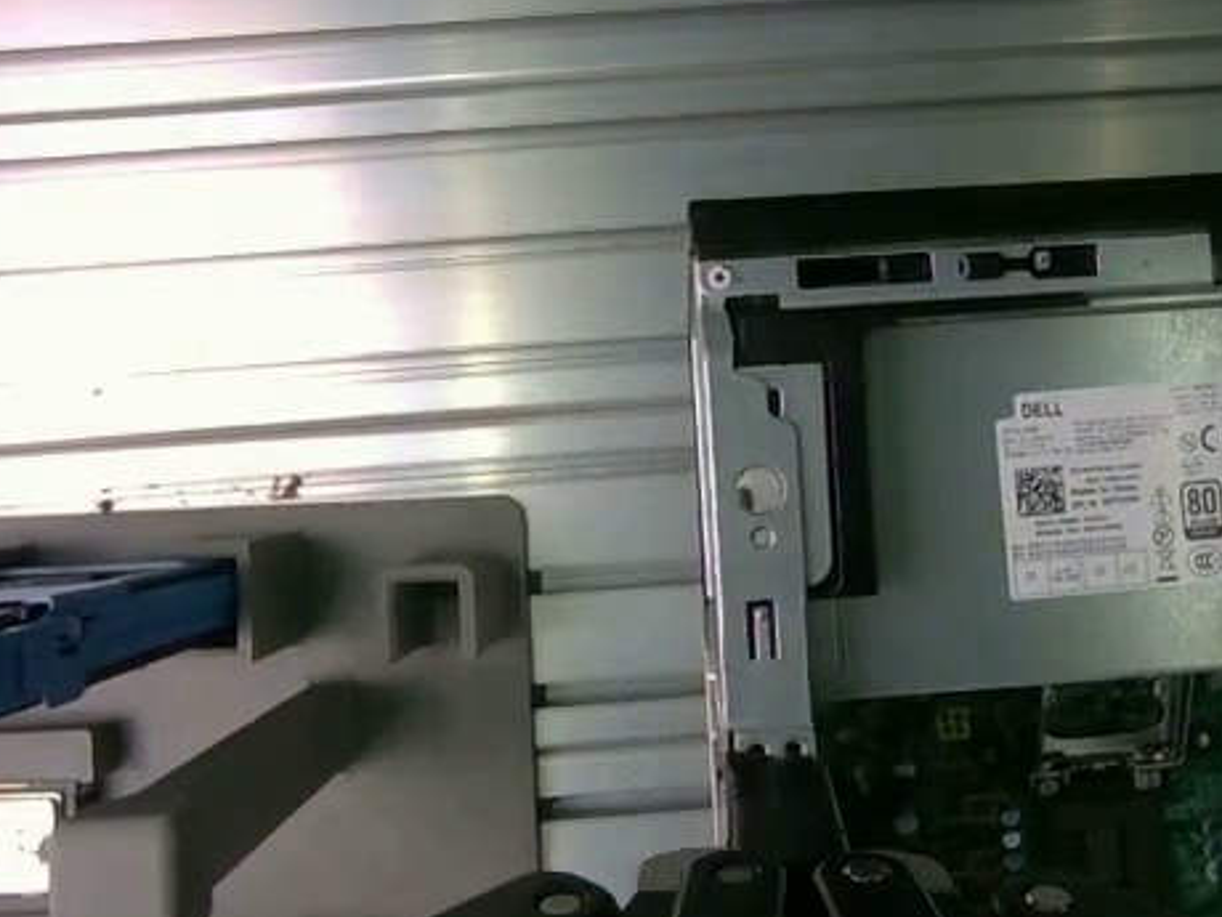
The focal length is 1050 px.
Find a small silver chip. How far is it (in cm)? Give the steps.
Pixel: (11, 822)
Endpoints: (10, 790), (10, 894)
Size in the image = 894 − 790 = 104 px
Real size ≈ 3.4 cm
Distance from the camera = focal length × real size ÷ size in the image = 1050 × 3.4 ÷ 104 = 34.3 cm
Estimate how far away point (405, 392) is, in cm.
37.3
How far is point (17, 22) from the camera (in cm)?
37.4
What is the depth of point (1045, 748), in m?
0.35
